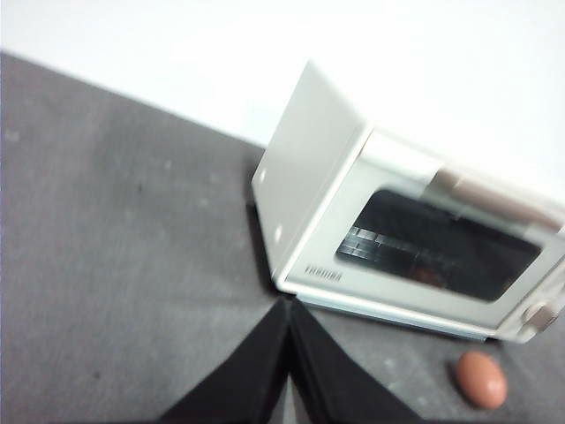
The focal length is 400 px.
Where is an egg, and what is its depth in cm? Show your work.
Position in the image: (481, 380)
Edge pixels: (465, 396), (497, 364)
Size in the image = √((497 - 465)² + (396 - 364)²) = 45 px
True size ≈ 5.0 cm
Depth = focal length × true size / size in the image = 400 × 5.0 / 45 = 44.4 cm
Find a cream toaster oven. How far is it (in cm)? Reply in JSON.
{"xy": [359, 253], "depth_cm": 39.1}
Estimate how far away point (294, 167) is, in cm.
42.4
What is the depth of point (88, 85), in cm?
66.2
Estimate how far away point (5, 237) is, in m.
0.330
